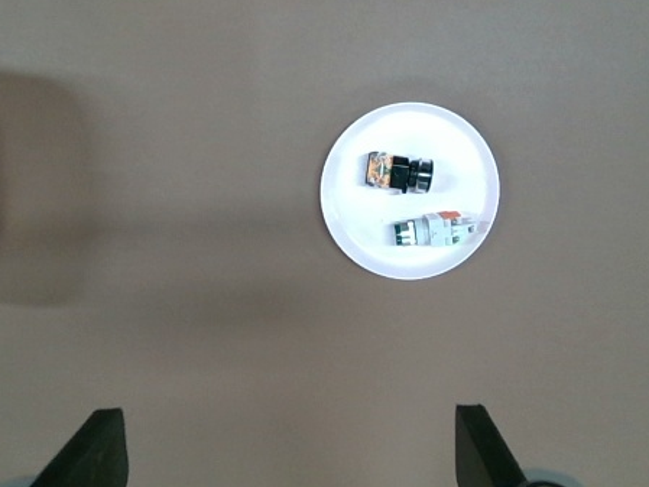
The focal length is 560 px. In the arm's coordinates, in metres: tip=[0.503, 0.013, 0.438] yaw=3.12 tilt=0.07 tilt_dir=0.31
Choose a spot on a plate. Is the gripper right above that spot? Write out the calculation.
Plate: at (360, 211)
Going straight down, the gripper lands at: (339, 212)
Offset right in the picture ≈ 0.022 m
Offset up in the picture ≈ 0.000 m
Picture right, in the arm's axes = (cos(yaw), sin(yaw)) = (cos(3.12), sin(3.12)) = (-1.000, 0.022)
Picture up, in the arm's axes = (-sin(yaw), cos(yaw)) = (-0.022, -1.000)
Move = offset right * picture right + offset up * picture up = 0.022 * (-1.000, 0.022) + 0.000 * (-0.022, -1.000) = (-0.022, 0.000) m
Goal = tip + move = (0.503, 0.013) + (-0.022, 0.000) = (0.481, 0.013) m
Length of the move = sqrt((-0.022)^2 + 0.000^2) = 0.022 m
Lined up (within 0.02 m)? 0.022 >= 0.02, so no
